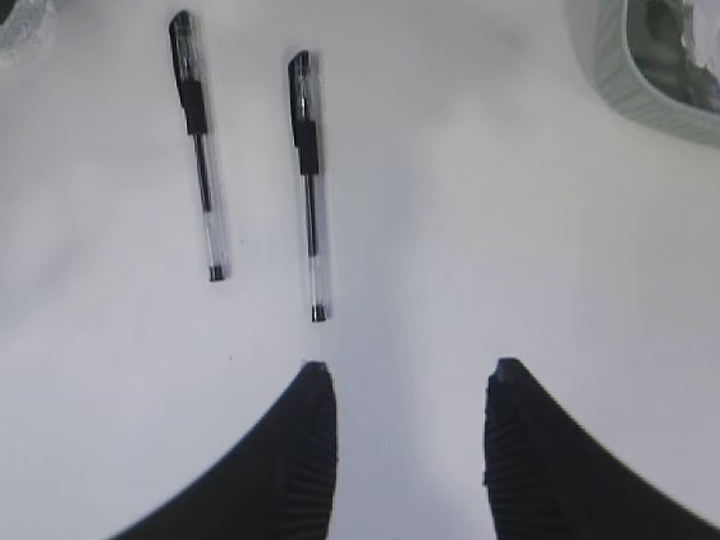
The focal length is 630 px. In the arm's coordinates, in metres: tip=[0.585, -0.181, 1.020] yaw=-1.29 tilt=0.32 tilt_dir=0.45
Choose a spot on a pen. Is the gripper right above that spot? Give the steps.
Pen: at (183, 35)
Going straight down, the gripper lands at: (420, 245)
Error right in the image ~ -0.129 m
Error up in the image ~ 0.114 m
Image right, in the arm's axes = (cos(yaw), sin(yaw)) = (cos(-1.29), sin(-1.29)) = (0.277, -0.961)
Image up, in the arm's axes = (-sin(yaw), cos(yaw)) = (0.961, 0.277)
Move = error right * image right + error up * image up = -0.129 * (0.277, -0.961) + 0.114 * (0.961, 0.277) = (0.074, 0.156) m
New position = tip + move = (0.585, -0.181) + (0.074, 0.156) = (0.659, -0.025) m
Distance to move = sqrt(0.074**2 + 0.156**2) = 0.173 m
Lined up (within 0.02 m)? 0.173 >= 0.02, so no
